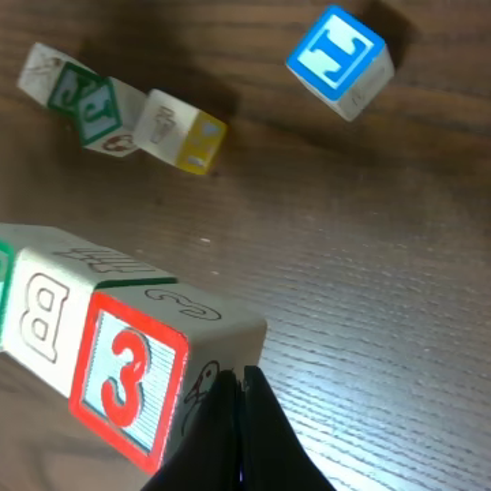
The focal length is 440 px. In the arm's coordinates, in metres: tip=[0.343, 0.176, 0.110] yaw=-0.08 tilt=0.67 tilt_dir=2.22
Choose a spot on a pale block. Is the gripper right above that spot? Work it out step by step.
Pale block: at (169, 334)
Spot straight below the gripper: (352, 333)
Error right in the image ≈ -0.004 m
Error up in the image ≈ 0.017 m
Image right, in the arm's axes = (cos(yaw), sin(yaw)) = (cos(-0.08), sin(-0.08)) = (0.997, -0.080)
Image up, in the arm's axes = (-sin(yaw), cos(yaw)) = (0.080, 0.997)
Move = error right × image right + error up × image up = -0.004 × (0.997, -0.080) + 0.017 × (0.080, 0.997) = (-0.003, 0.017) m
Target = tip + move = (0.343, 0.176) + (-0.003, 0.017) = (0.340, 0.193) m
Distance to move = √((-0.003)² + 0.017²) = 0.017 m
Lined up (within 0.02 m)? 0.017 < 0.02, so yes
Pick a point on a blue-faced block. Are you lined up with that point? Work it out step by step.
Blue-faced block: at (338, 62)
Spot straight below the gripper: (352, 333)
Error right in the image ≈ 0.003 m
Error up in the image ≈ 0.111 m
Image right, in the arm's axes = (cos(yaw), sin(yaw)) = (cos(-0.08), sin(-0.08)) = (0.997, -0.080)
Image up, in the arm's axes = (-sin(yaw), cos(yaw)) = (0.080, 0.997)
Move = error right × image right + error up × image up = 0.003 × (0.997, -0.080) + 0.111 × (0.080, 0.997) = (0.012, 0.110) m
Target = tip + move = (0.343, 0.176) + (0.012, 0.110) = (0.355, 0.286) m
Distance to move = √(0.012² + 0.110²) = 0.111 m
Lined up (within 0.02 m)? 0.111 ≥ 0.02, so no
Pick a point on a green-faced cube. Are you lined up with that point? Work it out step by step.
Green-faced cube: at (112, 101)
Spot straight below the gripper: (352, 333)
Error right in the image ≈ -0.114 m
Error up in the image ≈ 0.114 m
Image right, in the arm's axes = (cos(yaw), sin(yaw)) = (cos(-0.08), sin(-0.08)) = (0.997, -0.080)
Image up, in the arm's axes = (-sin(yaw), cos(yaw)) = (0.080, 0.997)
Move = error right × image right + error up × image up = -0.114 × (0.997, -0.080) + 0.114 × (0.080, 0.997) = (-0.105, 0.123) m
Target = tip + move = (0.343, 0.176) + (-0.105, 0.123) = (0.238, 0.299) m
Distance to move = √((-0.105)² + 0.123²) = 0.162 m
Lined up (within 0.02 m)? 0.162 ≥ 0.02, so no
